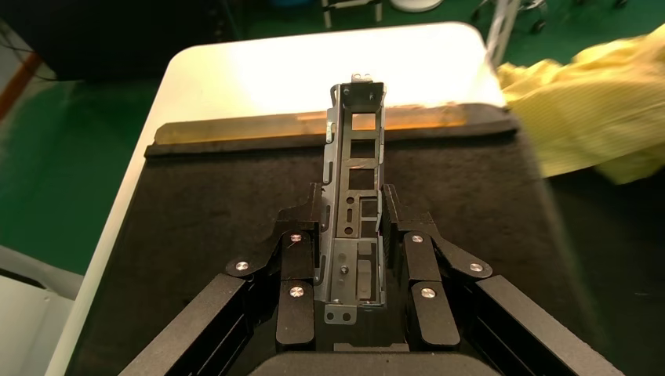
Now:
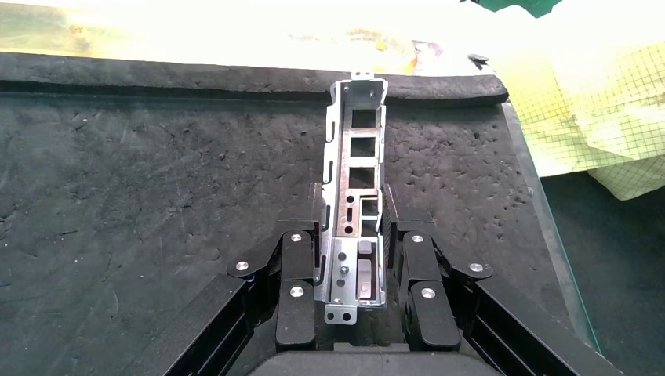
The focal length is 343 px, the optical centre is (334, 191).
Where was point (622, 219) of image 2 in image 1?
[621, 197]
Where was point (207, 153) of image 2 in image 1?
hidden
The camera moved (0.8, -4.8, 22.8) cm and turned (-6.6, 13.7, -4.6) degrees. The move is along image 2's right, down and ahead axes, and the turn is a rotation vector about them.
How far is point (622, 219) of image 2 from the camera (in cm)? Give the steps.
Same point in image 1: (621, 197)
Lens distortion: small
With the camera's turn undone = (621, 197) rotated by (6.6, -13.7, 4.6) degrees = (503, 176)
Parallax in x = 503 - 622 = -119 px
Pixels from centre = 503 - 334 = 169 px
Depth = (focal length * move right - pixels from centre * move ahead) / parallax = (343 * 0.8 - 169 * 22.8) / (-119) = (274.4 - 3853.2) / (-119) = -3578.8 / (-119) = 30.1 cm
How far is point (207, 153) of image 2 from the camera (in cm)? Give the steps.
Same point in image 1: hidden, so can't triangulate
Depth by eye ~ 19.6 cm
